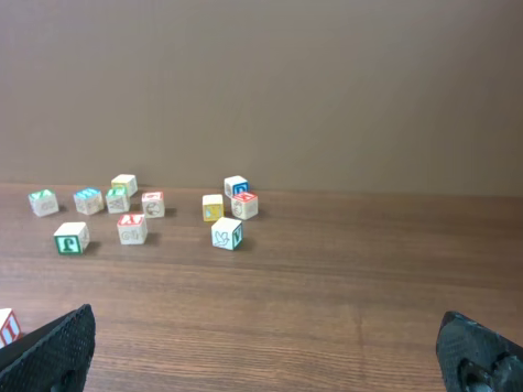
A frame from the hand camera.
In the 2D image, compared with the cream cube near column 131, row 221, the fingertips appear lower.
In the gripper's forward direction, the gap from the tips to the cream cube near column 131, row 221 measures 34 cm.
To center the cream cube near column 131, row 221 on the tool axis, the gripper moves 18 cm left and 15 cm down.
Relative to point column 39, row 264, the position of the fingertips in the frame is lower.
